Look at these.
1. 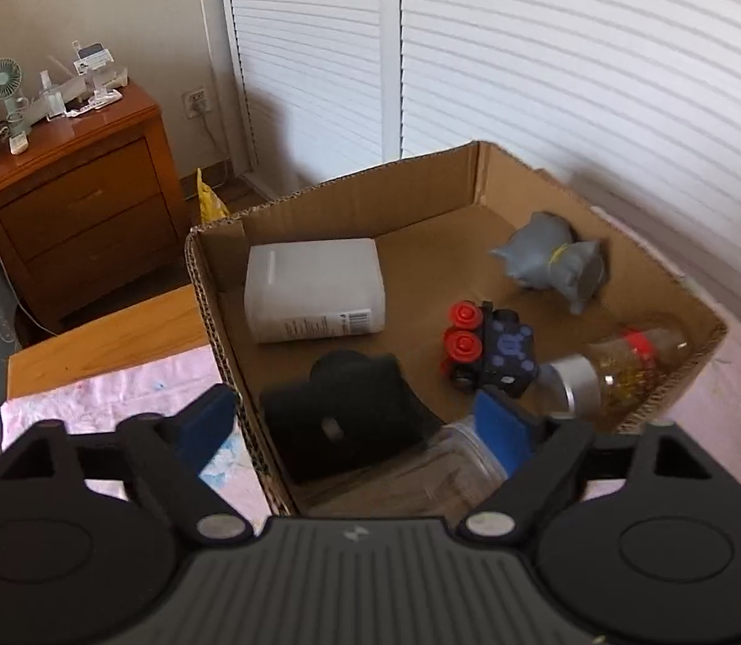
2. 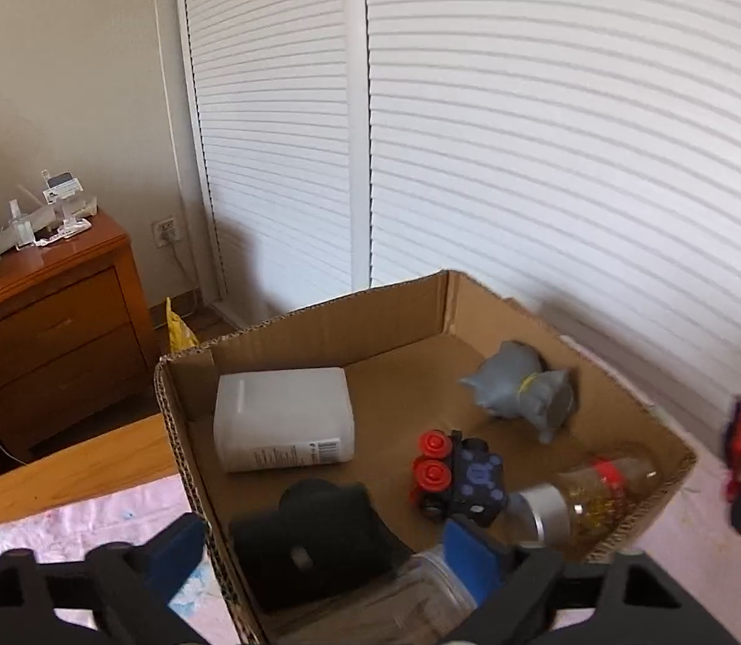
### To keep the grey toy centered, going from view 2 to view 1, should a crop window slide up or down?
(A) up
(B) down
(A)

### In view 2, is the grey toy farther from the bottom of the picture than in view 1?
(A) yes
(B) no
(B)

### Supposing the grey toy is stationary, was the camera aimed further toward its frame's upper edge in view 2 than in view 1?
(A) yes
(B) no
(A)

